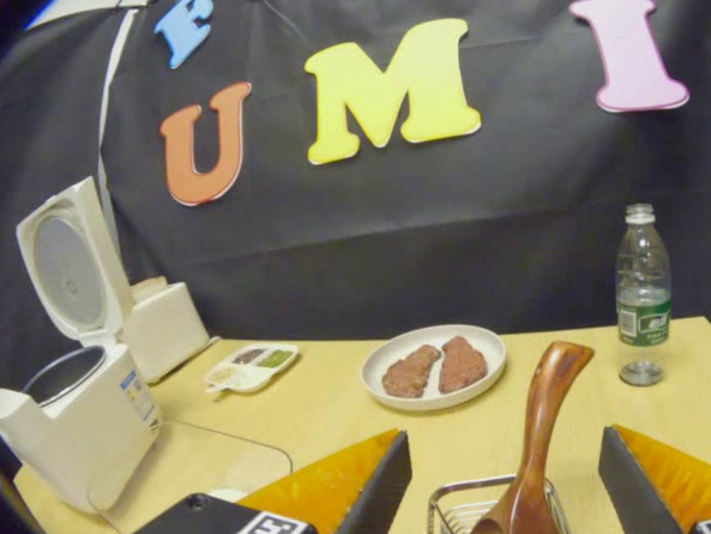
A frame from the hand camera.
The spot at pixel (612, 114) lies at roughly fifty-three centimetres from the camera.
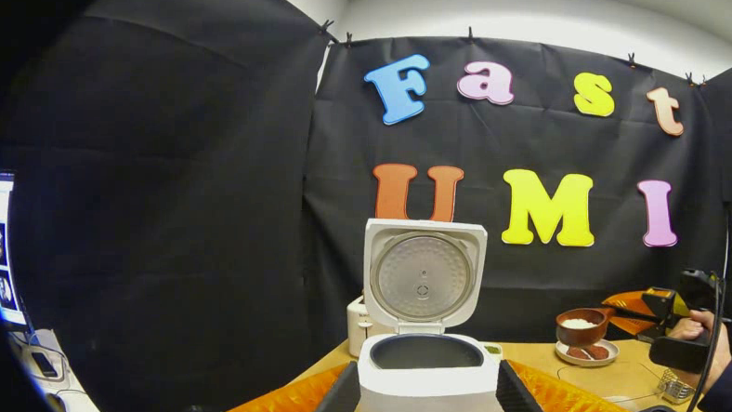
The spot at pixel (403, 96) lies at roughly one hundred seven centimetres from the camera.
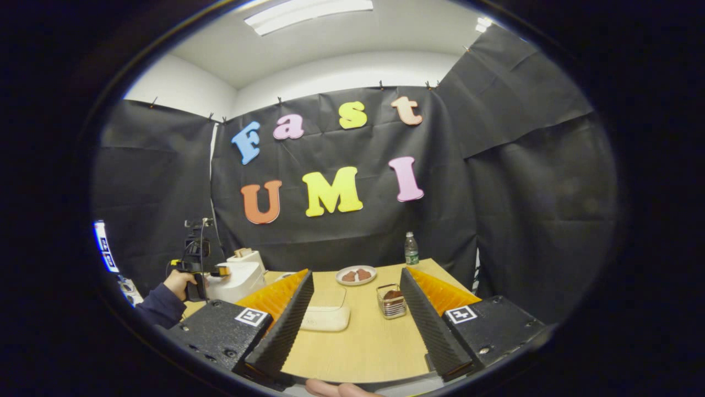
The spot at pixel (457, 207) lies at roughly one hundred one centimetres from the camera.
